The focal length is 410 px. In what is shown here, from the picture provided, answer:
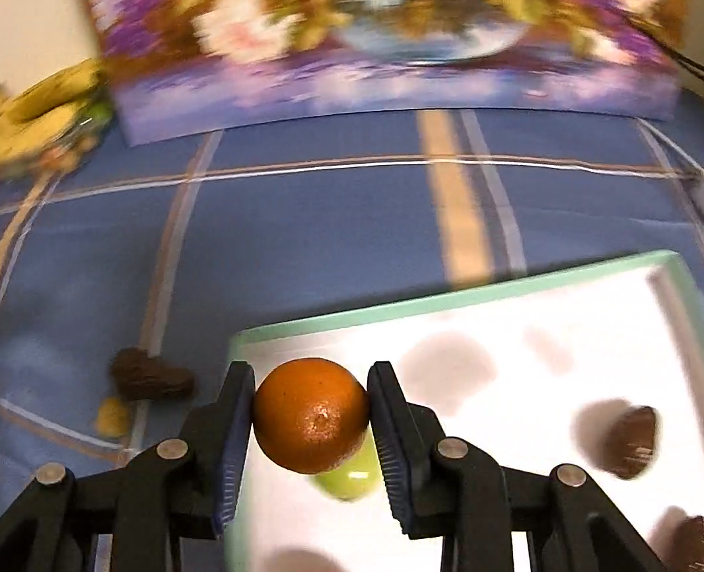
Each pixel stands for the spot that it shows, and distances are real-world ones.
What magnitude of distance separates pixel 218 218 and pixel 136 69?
17.6cm

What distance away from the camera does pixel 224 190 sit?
0.300m

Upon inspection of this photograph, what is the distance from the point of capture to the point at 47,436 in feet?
0.682

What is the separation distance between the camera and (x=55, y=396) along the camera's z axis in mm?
222

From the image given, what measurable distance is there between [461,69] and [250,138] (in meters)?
0.195

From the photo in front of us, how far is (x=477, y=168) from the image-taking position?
0.286 metres

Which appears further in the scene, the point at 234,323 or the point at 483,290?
the point at 234,323

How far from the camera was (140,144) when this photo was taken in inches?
13.84

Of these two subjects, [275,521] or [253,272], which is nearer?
[275,521]

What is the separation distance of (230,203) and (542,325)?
233 mm

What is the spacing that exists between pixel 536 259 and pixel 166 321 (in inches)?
9.57

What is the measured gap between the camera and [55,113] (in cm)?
30.9

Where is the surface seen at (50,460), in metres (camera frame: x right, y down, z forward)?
(-0.199, 0.123, 0.199)

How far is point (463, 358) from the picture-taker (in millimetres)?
218

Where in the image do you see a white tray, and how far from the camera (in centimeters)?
(454, 308), 21.7 centimeters

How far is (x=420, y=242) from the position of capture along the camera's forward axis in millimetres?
255

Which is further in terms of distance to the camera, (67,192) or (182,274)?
(67,192)

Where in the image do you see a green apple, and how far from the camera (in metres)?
[347,476], 0.165 metres

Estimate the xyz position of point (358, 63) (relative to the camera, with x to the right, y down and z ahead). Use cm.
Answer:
(1.0, -18.4, 30.1)
